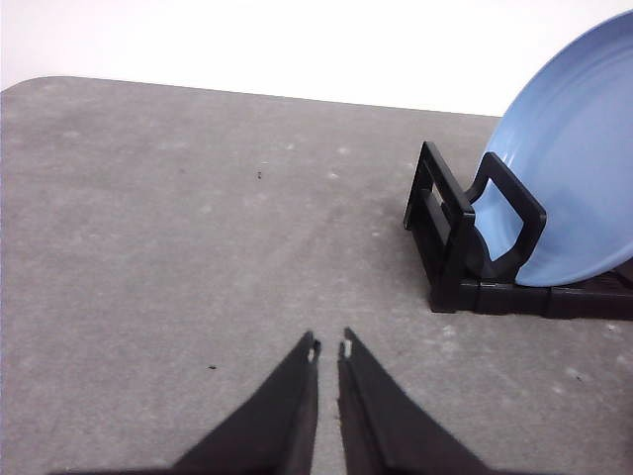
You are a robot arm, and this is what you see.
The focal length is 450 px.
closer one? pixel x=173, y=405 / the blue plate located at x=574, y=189 Pixel x=173, y=405.
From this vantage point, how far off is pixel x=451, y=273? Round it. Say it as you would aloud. Twelve inches.
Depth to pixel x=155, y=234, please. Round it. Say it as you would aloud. Fourteen inches.
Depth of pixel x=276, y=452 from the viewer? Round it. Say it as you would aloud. Three inches.
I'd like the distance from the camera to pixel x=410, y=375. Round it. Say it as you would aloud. Ten inches.
